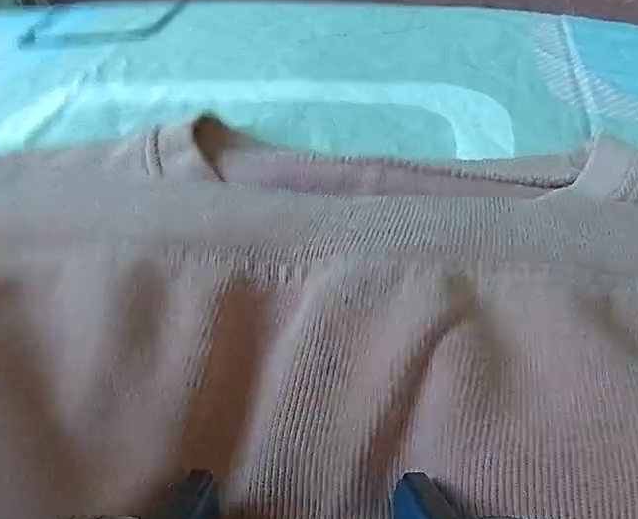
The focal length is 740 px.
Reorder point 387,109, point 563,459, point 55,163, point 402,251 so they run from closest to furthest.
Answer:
point 563,459
point 402,251
point 55,163
point 387,109

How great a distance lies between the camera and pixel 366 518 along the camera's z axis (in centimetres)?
15.5

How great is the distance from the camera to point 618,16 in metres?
1.105

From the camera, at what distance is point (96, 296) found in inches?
8.37

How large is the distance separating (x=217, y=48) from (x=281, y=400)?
283 millimetres

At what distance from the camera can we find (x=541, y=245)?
9.51 inches

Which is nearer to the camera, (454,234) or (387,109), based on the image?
(454,234)

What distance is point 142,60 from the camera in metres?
0.408

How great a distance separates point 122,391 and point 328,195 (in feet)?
0.380

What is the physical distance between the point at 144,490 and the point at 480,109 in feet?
0.826

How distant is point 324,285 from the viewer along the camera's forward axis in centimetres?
21.8

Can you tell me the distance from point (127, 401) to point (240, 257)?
0.218 ft

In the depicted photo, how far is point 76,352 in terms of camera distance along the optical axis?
19.4 cm

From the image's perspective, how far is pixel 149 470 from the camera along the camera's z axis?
0.151 m

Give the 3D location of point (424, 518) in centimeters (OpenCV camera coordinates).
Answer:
(1.5, 3.7, 10.1)

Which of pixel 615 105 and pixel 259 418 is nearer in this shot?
pixel 259 418

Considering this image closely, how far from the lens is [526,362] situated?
0.619 ft

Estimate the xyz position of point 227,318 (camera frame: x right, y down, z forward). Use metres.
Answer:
(-0.025, 0.016, 0.204)

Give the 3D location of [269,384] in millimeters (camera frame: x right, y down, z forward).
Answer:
(-13, 32, 186)

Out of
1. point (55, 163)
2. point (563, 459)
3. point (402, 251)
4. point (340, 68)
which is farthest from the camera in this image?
point (340, 68)

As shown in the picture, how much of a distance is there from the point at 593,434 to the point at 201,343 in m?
0.105

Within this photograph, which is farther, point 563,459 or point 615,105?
point 615,105

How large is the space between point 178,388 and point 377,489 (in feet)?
0.189
